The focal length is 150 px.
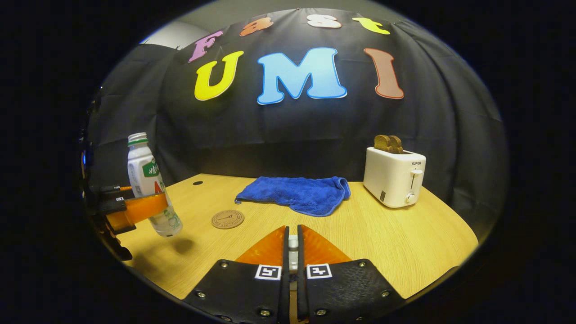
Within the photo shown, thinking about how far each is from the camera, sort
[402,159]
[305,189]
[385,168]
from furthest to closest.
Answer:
[305,189] → [385,168] → [402,159]

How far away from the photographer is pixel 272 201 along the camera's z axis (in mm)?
454

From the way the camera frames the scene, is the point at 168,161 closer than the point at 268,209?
No

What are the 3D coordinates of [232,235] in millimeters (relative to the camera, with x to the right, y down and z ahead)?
(-132, 184, 284)

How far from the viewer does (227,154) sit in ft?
2.291

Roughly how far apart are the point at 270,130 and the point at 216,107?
0.353 m

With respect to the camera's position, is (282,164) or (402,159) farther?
(282,164)

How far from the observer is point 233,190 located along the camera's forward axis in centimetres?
57.2

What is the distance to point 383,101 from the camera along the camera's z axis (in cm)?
45.0

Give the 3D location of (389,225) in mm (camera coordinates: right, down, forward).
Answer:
(241, 162, 253)

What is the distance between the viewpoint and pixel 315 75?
0.491m

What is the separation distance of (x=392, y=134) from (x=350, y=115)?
0.671ft

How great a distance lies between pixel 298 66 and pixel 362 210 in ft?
2.215

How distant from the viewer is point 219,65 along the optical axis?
1.811 feet

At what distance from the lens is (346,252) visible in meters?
0.209

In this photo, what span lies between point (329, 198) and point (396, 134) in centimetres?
42.6

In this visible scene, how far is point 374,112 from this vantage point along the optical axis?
478mm

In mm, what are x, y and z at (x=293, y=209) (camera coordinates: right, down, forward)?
(13, 143, 401)

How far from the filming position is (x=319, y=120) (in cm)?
54.6

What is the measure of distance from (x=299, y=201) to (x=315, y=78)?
0.547m

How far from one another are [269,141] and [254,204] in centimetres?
32.3

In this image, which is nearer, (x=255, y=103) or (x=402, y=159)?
(x=402, y=159)

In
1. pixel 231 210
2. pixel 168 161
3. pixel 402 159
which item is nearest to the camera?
pixel 402 159
